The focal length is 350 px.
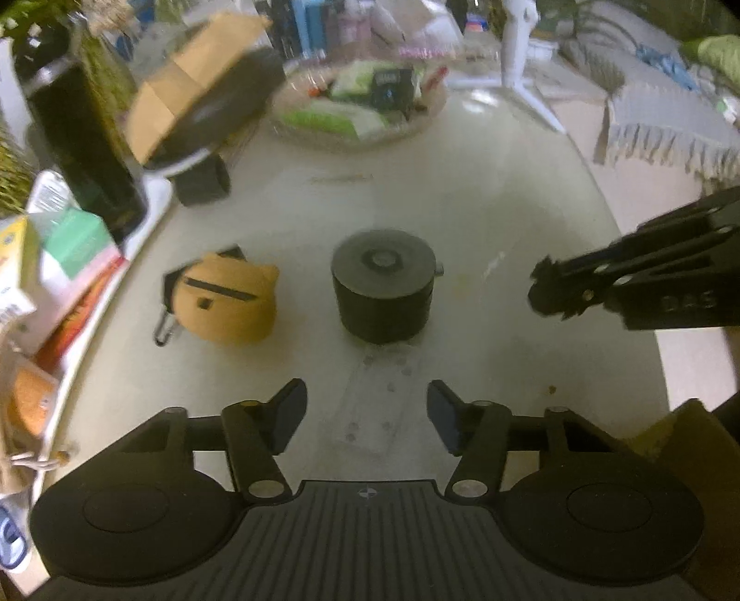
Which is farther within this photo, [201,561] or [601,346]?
[601,346]

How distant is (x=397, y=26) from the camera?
1.499 ft

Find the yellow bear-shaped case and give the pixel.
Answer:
(227,301)

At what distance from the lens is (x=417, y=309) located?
189 millimetres

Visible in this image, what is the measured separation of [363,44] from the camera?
0.406 m

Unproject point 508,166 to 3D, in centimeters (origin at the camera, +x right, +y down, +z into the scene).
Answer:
(14.6, -14.7, 31.3)

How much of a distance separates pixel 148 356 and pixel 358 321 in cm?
16.0

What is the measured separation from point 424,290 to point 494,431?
0.108 meters

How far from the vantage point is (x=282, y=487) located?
0.061 meters

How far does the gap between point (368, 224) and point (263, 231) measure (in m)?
0.088

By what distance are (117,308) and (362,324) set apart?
0.219 meters

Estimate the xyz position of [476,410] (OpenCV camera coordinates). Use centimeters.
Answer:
(3.4, 3.2, 10.0)

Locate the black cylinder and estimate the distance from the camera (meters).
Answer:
[384, 287], 0.177 meters

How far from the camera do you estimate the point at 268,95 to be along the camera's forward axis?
369 mm

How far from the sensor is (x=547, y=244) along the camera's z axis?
0.252 meters

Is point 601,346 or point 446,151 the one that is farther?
point 446,151

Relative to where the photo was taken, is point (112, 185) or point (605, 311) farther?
point (112, 185)

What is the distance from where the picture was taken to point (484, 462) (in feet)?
0.227

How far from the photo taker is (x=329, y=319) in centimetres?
22.3

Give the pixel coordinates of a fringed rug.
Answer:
(662,125)
